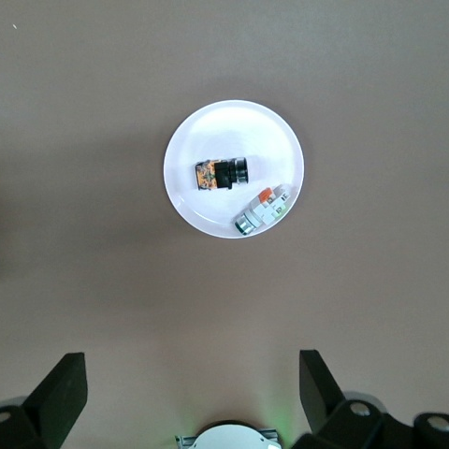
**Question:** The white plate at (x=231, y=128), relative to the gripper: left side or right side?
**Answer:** Right

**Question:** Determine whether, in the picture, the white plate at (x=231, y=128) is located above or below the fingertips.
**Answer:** Above

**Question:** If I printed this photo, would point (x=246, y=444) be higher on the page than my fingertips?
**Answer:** No

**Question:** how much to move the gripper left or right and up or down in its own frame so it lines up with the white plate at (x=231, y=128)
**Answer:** Right 3.4 cm, then up 15.0 cm

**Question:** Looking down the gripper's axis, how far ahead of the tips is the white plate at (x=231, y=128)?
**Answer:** 32.6 cm

